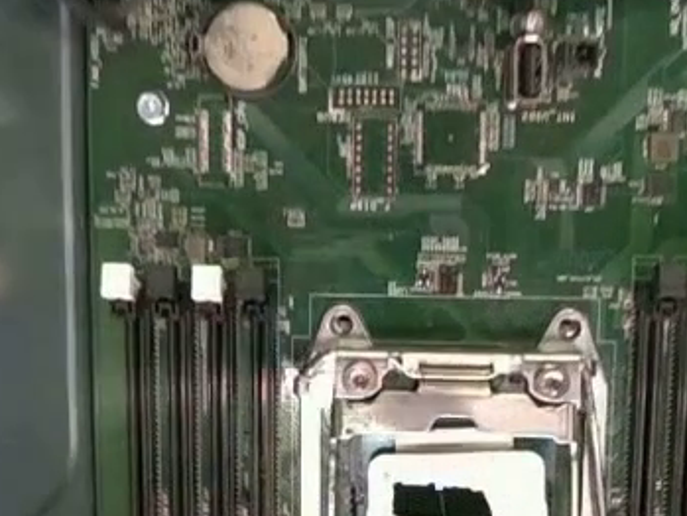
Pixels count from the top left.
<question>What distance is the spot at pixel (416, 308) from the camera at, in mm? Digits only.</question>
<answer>196</answer>
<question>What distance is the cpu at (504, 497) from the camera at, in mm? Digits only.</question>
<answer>190</answer>
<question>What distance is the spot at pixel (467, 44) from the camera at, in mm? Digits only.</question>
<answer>185</answer>
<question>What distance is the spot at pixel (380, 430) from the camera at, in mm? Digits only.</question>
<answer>194</answer>
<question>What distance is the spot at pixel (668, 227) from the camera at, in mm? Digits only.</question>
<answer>188</answer>
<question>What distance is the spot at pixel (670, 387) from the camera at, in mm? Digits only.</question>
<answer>192</answer>
